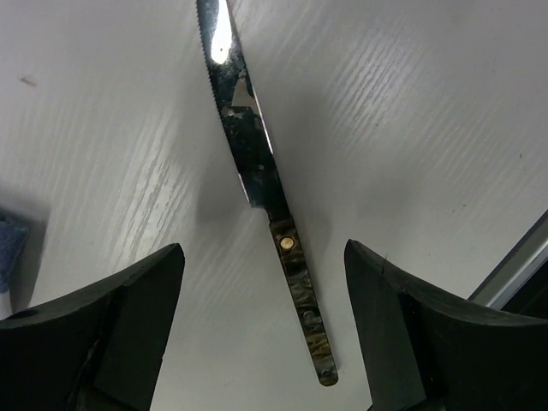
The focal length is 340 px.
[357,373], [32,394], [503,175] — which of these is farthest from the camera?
[357,373]

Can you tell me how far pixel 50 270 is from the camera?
0.175 metres

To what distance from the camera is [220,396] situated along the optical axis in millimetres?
218

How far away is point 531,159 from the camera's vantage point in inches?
6.57

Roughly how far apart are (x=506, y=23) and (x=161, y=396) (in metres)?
0.273

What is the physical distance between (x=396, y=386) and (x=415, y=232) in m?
0.105

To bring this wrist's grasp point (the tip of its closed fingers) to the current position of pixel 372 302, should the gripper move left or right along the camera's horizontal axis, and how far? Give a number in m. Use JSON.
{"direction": "right", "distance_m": 0.037}

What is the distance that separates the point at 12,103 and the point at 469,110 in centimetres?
20.5

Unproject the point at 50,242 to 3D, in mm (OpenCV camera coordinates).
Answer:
(-114, 18, 170)

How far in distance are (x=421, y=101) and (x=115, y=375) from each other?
0.158 meters

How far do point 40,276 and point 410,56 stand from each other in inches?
8.32

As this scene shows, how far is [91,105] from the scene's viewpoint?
14.7 cm

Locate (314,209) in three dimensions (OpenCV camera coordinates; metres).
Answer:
(0.020, 0.001, 0.171)

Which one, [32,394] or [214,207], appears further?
[214,207]

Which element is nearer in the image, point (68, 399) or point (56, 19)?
point (68, 399)

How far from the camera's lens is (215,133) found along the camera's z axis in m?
0.155

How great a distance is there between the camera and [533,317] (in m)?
0.197

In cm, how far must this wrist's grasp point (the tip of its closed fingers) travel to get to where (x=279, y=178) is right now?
3.6

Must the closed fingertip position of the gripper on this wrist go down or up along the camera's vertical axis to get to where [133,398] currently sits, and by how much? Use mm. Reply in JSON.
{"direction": "down", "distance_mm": 37}

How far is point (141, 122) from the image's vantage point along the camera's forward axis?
15.1 cm

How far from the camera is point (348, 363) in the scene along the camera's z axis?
21.3 centimetres

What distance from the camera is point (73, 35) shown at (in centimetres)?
13.7

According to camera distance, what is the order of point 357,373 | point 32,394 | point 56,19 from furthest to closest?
point 357,373 > point 56,19 > point 32,394

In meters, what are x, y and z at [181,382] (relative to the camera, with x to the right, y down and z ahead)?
(-0.060, 0.110, 0.211)

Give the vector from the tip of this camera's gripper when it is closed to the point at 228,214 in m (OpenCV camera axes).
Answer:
(-0.019, -0.016, 0.021)

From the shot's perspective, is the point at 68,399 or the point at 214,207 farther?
the point at 214,207

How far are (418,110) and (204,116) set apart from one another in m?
0.098
